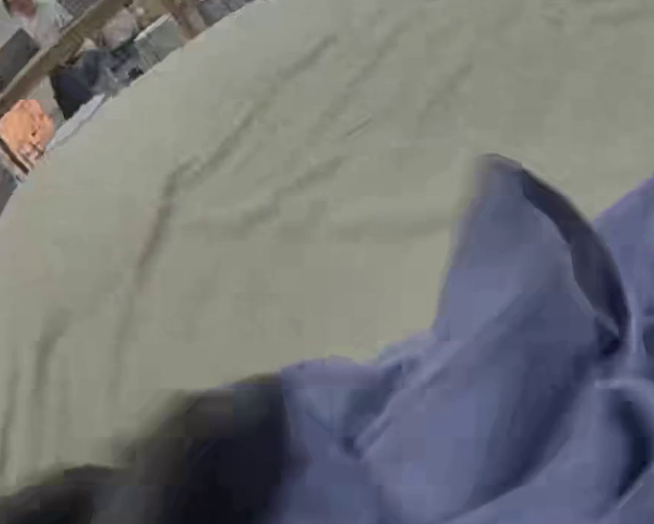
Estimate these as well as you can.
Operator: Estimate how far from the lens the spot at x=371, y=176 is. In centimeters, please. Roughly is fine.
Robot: I'd estimate 25 cm.
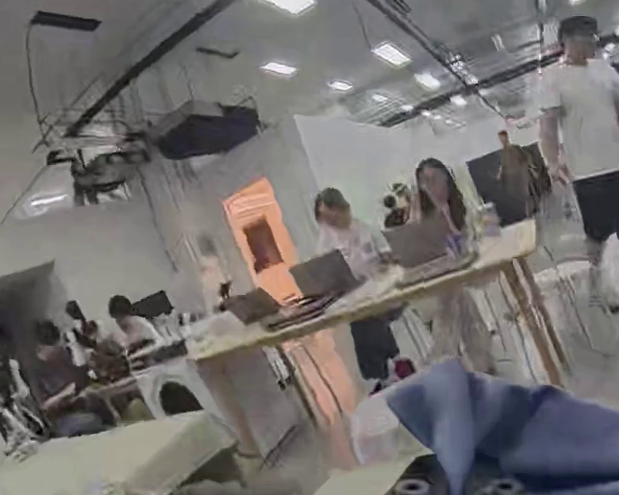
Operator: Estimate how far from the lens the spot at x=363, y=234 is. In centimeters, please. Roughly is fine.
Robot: I'd estimate 265 cm.
